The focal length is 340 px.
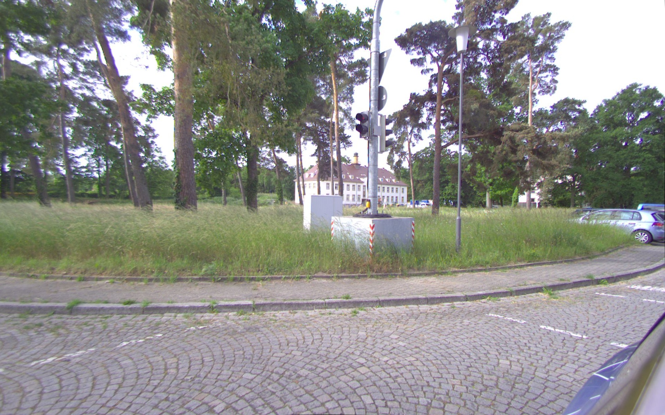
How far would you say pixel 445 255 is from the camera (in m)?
7.96

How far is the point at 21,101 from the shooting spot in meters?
12.7

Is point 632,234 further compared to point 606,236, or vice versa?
point 632,234

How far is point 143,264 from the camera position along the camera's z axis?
6499mm

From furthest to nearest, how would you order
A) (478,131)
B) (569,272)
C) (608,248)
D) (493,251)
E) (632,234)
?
(478,131) → (632,234) → (608,248) → (493,251) → (569,272)

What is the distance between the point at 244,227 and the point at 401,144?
69053mm

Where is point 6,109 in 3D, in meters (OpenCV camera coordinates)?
(-11.32, -3.19, 12.11)

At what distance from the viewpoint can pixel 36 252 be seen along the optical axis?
23.0 ft

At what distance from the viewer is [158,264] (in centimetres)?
647

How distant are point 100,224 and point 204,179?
1267 cm

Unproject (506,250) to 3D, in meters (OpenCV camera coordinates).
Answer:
(4.51, 1.14, 8.69)

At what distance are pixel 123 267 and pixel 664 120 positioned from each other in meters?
94.0

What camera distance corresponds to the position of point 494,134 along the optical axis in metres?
20.4

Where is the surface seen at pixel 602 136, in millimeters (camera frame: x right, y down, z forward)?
(49996, -11804, 62658)

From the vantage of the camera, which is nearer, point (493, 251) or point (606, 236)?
point (493, 251)

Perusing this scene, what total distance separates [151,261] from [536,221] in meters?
10.4

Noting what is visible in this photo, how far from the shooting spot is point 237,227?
8534 millimetres

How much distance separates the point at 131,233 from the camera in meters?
6.84

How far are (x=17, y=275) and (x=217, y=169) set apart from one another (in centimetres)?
1253

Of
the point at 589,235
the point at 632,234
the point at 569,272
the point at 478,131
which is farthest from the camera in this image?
the point at 478,131

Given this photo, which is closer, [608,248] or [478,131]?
[608,248]

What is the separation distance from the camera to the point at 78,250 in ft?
22.9

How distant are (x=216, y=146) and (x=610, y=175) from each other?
75169 mm
